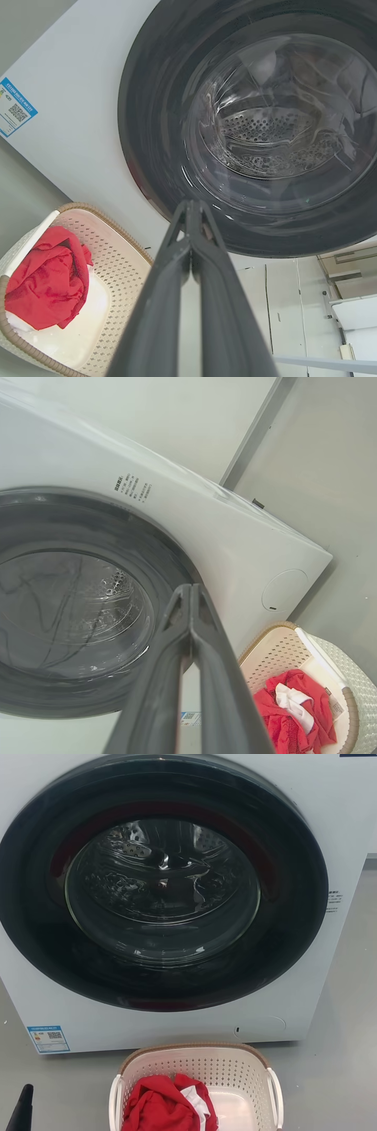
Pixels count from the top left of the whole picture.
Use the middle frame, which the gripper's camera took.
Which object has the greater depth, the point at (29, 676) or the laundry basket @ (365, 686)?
The point at (29, 676)
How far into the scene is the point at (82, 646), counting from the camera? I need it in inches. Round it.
21 inches
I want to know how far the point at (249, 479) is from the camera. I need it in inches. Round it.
41 inches
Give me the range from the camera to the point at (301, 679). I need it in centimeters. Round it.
50 centimeters
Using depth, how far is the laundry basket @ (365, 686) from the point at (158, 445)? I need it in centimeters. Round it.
88 centimeters
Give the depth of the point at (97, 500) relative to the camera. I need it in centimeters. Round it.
36 centimeters
